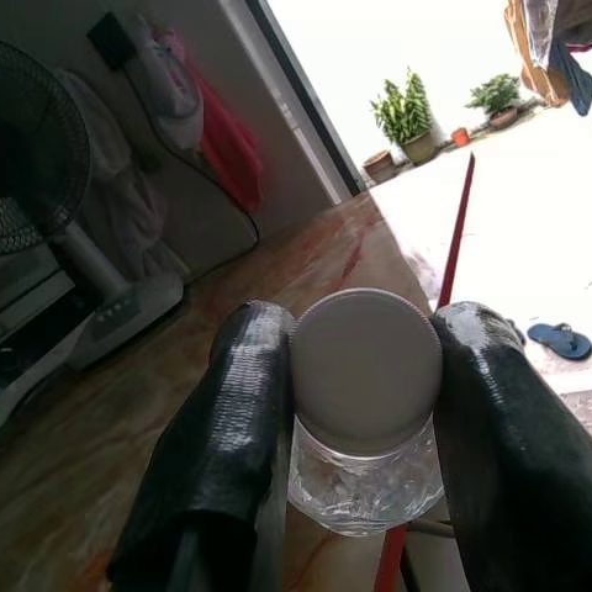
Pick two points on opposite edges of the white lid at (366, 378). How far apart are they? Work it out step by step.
True span ≈ 2.9 cm
Edge pixels: (366, 289), (366, 454)
Span in pixels = 454 - 289 = 165 px
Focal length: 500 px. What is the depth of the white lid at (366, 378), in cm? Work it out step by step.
Depth = focal length * true span / span in pixels = 500 * 2.9 / 165 = 8.8 cm
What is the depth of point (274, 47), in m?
1.003
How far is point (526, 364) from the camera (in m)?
0.077
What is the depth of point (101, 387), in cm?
75.6
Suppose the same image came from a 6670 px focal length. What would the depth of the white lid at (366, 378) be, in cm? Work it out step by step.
Depth = focal length * true span / span in pixels = 6670 * 2.9 / 165 = 117.2 cm
